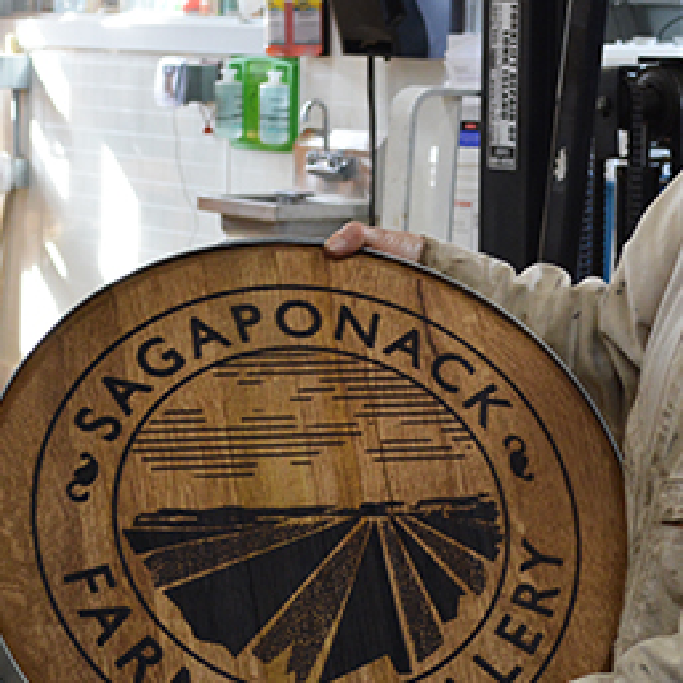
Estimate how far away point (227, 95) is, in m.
7.80
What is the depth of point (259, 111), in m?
7.72
